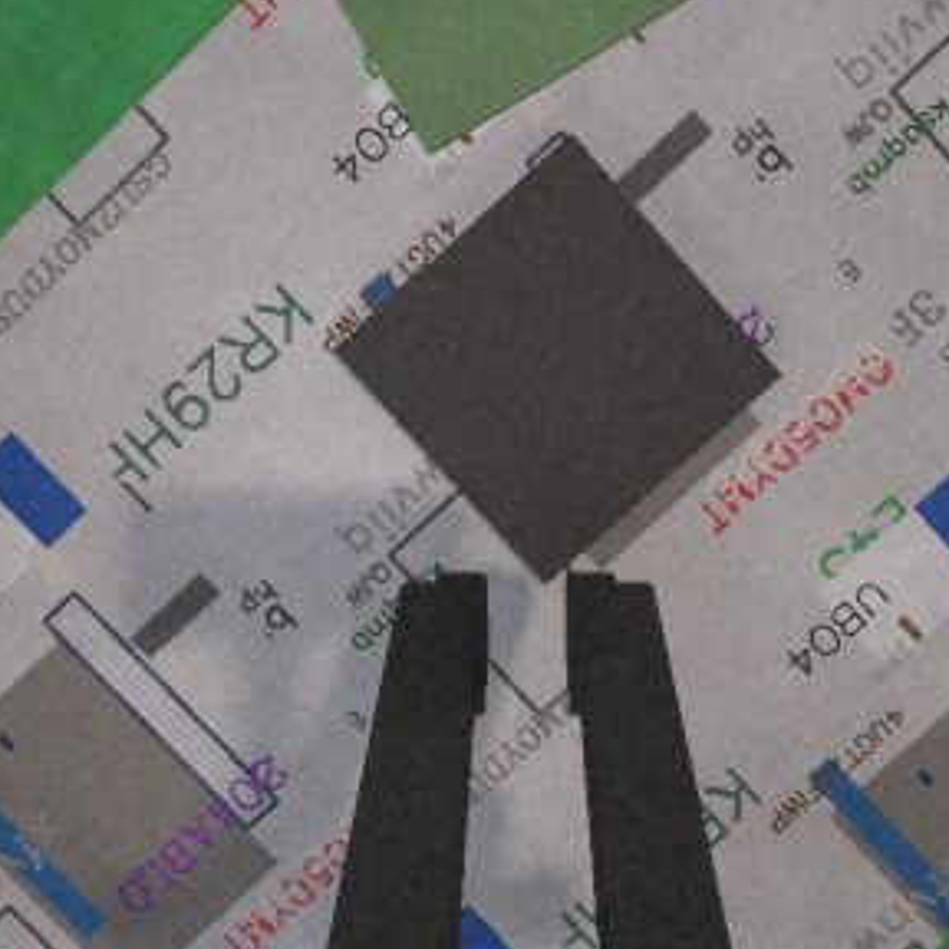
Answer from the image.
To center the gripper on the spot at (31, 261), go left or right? Going by the photo, left.
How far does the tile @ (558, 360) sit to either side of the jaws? Around 0.3 in right.
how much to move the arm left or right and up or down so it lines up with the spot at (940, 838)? Move 4.1 in right and 4.1 in down.
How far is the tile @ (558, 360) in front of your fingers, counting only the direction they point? About 3.4 in, forward only.
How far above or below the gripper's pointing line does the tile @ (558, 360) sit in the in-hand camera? Move 0.2 in up.
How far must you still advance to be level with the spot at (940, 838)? That'd be 1.7 in.
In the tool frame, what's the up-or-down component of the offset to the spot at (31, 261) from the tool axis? A correction of 1.0 in up.
